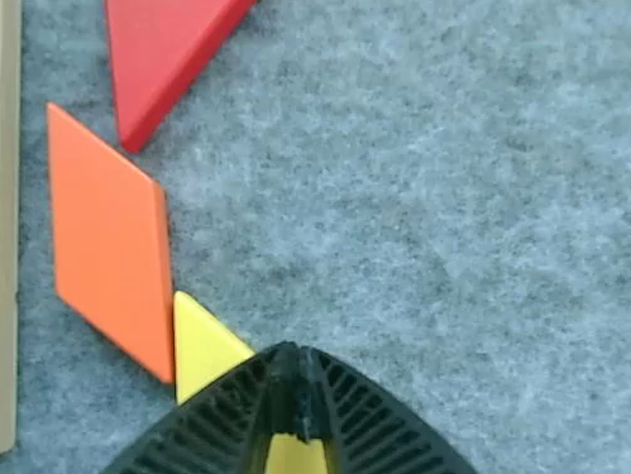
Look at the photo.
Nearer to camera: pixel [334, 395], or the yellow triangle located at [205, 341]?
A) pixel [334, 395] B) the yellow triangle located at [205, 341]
A
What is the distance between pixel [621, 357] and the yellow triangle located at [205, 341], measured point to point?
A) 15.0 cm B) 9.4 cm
B
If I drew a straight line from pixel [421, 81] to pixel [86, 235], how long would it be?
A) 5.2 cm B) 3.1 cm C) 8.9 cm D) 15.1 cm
C
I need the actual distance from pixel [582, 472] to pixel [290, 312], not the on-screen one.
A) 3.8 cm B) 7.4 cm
B
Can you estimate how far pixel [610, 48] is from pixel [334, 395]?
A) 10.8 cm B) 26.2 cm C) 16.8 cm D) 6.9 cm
A
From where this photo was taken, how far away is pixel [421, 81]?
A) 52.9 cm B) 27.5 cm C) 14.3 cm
C
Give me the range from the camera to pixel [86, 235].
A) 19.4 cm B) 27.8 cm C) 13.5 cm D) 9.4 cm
C
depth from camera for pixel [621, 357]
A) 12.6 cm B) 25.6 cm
A
